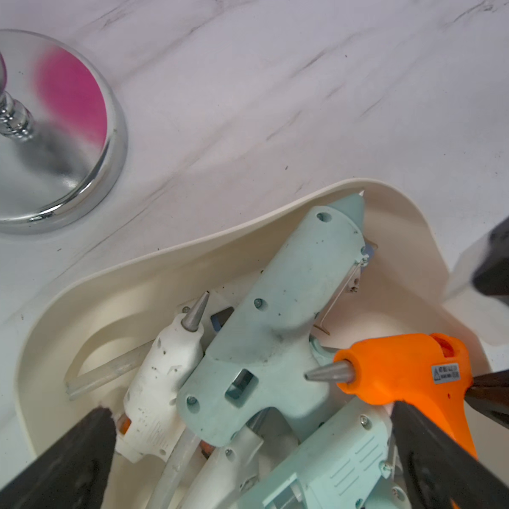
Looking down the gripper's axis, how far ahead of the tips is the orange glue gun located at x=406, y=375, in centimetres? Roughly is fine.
The orange glue gun located at x=406, y=375 is 4 cm ahead.
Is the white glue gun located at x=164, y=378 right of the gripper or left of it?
left
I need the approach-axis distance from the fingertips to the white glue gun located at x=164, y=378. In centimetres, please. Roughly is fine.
It's 5 cm.
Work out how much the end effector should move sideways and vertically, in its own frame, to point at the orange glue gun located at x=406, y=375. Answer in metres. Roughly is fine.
The alignment correction needed for the orange glue gun located at x=406, y=375 in the tool frame is 0.08 m to the right and 0.02 m down.
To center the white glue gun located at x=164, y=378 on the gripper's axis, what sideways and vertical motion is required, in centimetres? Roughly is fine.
Aligning the claw with the white glue gun located at x=164, y=378 in the end effector's frame takes 5 cm to the left and 4 cm down.
